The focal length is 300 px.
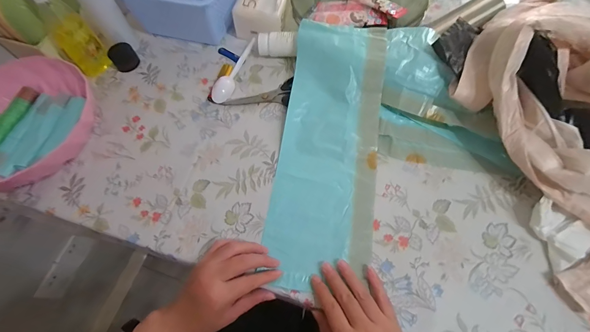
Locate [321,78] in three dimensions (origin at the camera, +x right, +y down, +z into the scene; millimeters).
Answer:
(44, -142, 486)

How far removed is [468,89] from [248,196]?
348 millimetres

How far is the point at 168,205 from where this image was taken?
0.441 metres

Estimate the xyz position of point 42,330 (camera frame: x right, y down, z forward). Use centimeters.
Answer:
(-69.2, 45.2, 82.3)

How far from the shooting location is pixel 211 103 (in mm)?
519

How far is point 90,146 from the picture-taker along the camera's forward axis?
50.1 cm

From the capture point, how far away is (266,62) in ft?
1.856

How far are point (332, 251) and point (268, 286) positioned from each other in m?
0.094

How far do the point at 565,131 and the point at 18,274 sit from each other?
111.0cm

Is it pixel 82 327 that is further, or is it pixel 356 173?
pixel 82 327

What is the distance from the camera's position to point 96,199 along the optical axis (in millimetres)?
451

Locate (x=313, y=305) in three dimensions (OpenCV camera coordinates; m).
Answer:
(0.023, 0.172, 0.369)

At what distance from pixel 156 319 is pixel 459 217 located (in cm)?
40.7

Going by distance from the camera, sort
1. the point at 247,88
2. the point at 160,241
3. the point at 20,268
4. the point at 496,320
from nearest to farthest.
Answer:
the point at 496,320 → the point at 160,241 → the point at 247,88 → the point at 20,268

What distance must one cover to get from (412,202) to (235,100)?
0.328 m

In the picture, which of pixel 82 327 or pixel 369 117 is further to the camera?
pixel 82 327

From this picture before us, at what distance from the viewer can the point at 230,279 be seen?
1.156 ft

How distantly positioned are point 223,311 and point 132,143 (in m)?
0.316

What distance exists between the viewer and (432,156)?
45.0 centimetres

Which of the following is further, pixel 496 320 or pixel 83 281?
pixel 83 281

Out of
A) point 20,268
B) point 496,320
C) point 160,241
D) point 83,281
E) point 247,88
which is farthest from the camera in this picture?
point 83,281

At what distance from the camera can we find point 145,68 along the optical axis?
1.889 feet

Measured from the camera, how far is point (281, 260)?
39.4cm
